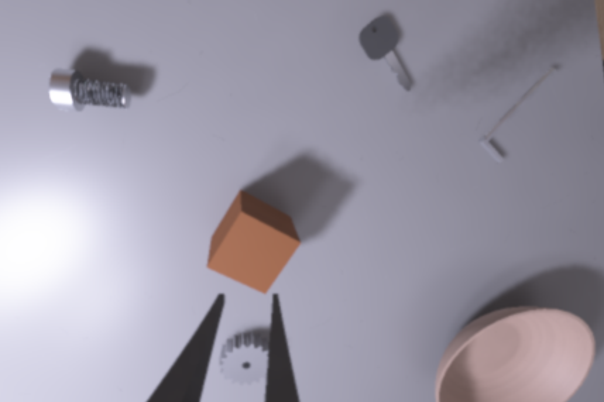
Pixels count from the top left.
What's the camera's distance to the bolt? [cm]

20.8 cm

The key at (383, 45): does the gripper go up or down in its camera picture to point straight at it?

Up

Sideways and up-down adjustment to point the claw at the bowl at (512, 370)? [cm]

Right by 26.5 cm, down by 19.1 cm

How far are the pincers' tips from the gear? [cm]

17.5 cm

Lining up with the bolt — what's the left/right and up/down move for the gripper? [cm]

Left by 10.7 cm, up by 9.2 cm

